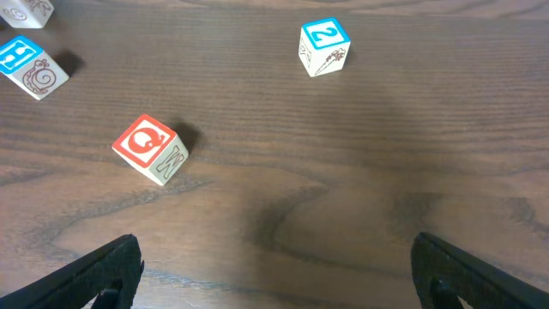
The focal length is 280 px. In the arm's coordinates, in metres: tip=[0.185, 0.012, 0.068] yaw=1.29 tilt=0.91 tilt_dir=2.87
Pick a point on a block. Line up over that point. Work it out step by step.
Block: pixel (324, 41)
Where the gripper would land: (272, 274)
Gap right in the image ≈ 0.038 m
Gap up in the image ≈ 0.158 m
Image right, in the arm's axes = (cos(yaw), sin(yaw)) = (cos(1.29), sin(1.29)) = (0.277, 0.961)
Image up, in the arm's axes = (-sin(yaw), cos(yaw)) = (-0.961, 0.277)
Move = gap right × image right + gap up × image up = 0.038 × (0.277, 0.961) + 0.158 × (-0.961, 0.277) = (-0.141, 0.080) m
New position = tip + move = (0.185, 0.012) + (-0.141, 0.080) = (0.044, 0.092) m
Distance to move = √((-0.141)² + 0.080²) = 0.162 m
Lined up already (within 0.02 m)? 0.162 ≥ 0.02, so no
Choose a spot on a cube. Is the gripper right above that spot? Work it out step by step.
Cube: pixel (29, 67)
Where the gripper would land: (272, 274)
Gap right in the image ≈ -0.181 m
Gap up in the image ≈ 0.135 m
Image right, in the arm's axes = (cos(yaw), sin(yaw)) = (cos(1.29), sin(1.29)) = (0.277, 0.961)
Image up, in the arm's axes = (-sin(yaw), cos(yaw)) = (-0.961, 0.277)
Move = gap right × image right + gap up × image up = -0.181 × (0.277, 0.961) + 0.135 × (-0.961, 0.277) = (-0.180, -0.137) m
New position = tip + move = (0.185, 0.012) + (-0.180, -0.137) = (0.005, -0.125) m
Distance to move = √((-0.180)² + (-0.137)²) = 0.226 m
Lined up (within 0.02 m)? 0.226 ≥ 0.02, so no
